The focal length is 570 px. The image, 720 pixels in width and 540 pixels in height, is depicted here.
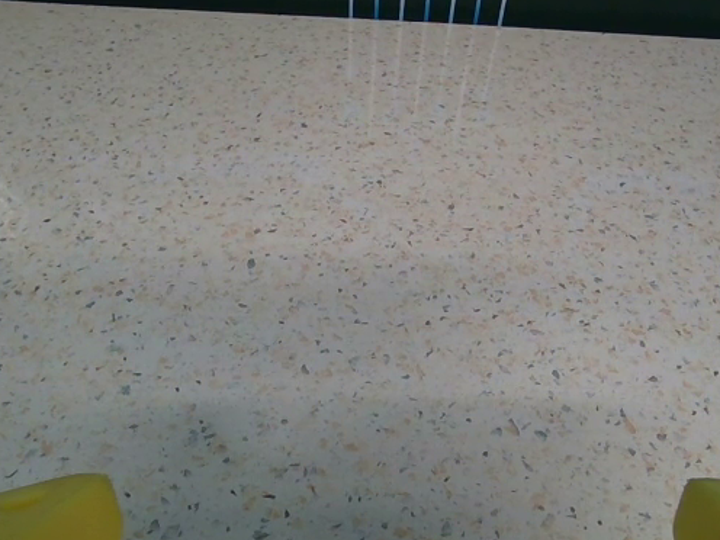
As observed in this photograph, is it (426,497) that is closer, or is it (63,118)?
(426,497)

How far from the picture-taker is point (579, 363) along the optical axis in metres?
0.203

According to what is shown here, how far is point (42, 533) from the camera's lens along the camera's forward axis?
0.076 metres

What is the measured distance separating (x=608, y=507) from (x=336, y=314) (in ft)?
0.375

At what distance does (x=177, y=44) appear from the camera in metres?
0.372

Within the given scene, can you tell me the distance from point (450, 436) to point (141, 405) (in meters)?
0.103

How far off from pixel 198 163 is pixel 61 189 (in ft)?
0.203

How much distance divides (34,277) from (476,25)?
0.332 m

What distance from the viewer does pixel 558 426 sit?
0.185m

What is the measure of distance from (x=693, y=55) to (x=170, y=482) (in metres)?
0.422

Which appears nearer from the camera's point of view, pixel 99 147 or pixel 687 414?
pixel 687 414

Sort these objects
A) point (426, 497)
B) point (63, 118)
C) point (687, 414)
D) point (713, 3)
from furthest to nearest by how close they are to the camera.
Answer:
point (713, 3), point (63, 118), point (687, 414), point (426, 497)

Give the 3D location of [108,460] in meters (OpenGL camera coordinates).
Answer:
(-0.077, -0.059, -0.174)

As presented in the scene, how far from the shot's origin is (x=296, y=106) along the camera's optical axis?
1.059 ft

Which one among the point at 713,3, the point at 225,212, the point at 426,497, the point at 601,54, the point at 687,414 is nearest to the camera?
the point at 426,497

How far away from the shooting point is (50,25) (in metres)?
0.384

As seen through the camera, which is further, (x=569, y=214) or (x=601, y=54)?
(x=601, y=54)

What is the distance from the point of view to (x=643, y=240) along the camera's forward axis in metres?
0.252

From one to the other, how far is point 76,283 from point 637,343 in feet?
0.719

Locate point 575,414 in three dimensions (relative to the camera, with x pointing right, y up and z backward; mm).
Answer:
(74, -50, -188)

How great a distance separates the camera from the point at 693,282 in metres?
0.234

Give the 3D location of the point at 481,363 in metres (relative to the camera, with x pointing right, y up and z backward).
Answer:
(0.044, -0.034, -0.202)

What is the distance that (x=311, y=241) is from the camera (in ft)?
0.805
